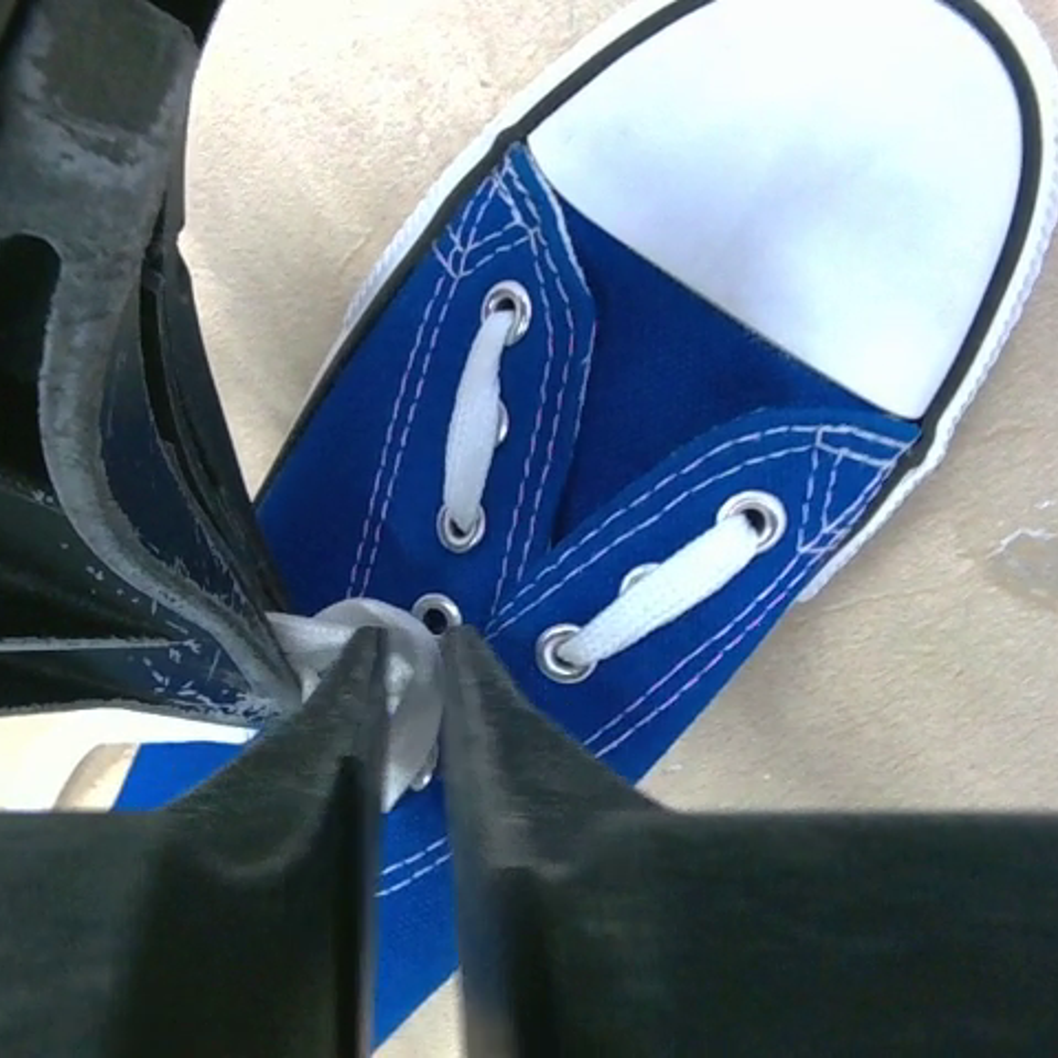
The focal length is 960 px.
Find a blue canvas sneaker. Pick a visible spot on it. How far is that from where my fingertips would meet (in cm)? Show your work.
Where the fingertips would meet: at (413, 643), depth ≈ 15.0 cm
Blue canvas sneaker: at (688, 307), depth ≈ 13.2 cm
Ahead = object depth - fingertip depth = 13.2 - 15.0 = -1.8 cm
Right of the fingertips ≈ 3.8 cm
Down from the fingertips ≈ -4.8 cm
Total distance = √(ahead² + right² + down²) = √((-1.8)² + 3.8² + (-4.8)²) = 6.4 cm
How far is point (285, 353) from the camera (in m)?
0.197
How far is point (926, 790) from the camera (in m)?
0.173
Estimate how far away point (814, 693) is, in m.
0.176
